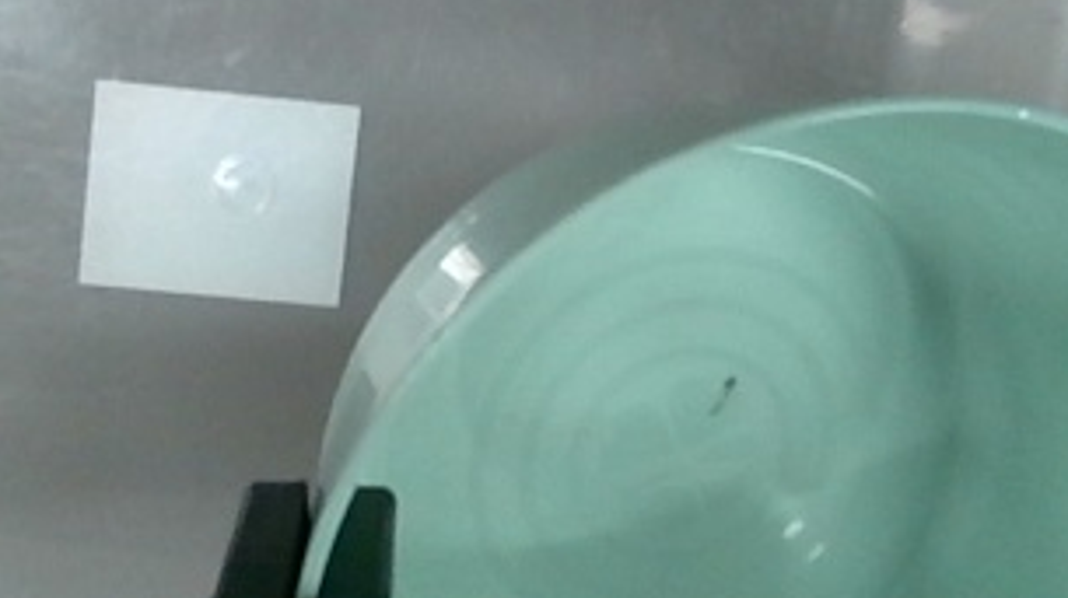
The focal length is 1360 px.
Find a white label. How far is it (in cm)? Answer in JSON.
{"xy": [218, 194], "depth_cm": 23.3}
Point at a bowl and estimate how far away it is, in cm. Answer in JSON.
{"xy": [912, 512], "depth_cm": 19.8}
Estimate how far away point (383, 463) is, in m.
0.187
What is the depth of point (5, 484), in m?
0.237
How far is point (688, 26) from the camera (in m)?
0.236
